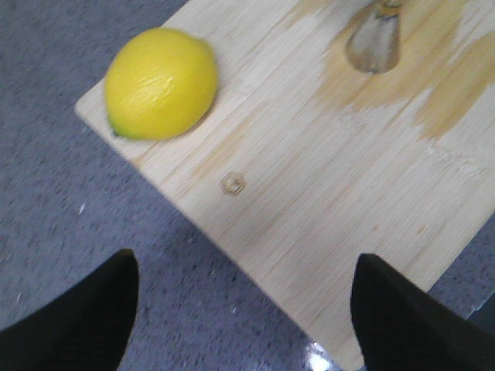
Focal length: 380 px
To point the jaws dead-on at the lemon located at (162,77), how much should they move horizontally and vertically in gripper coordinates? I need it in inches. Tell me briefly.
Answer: Move the gripper 1.9in left and 1.7in up.
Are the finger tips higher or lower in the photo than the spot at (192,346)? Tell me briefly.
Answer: In the photo, the finger tips appear higher than the spot at (192,346).
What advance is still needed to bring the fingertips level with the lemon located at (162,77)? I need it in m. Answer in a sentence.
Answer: The remaining forward travel before the fingers are even with the lemon located at (162,77) is 0.138m.
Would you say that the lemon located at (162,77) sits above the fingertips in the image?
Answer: Yes.
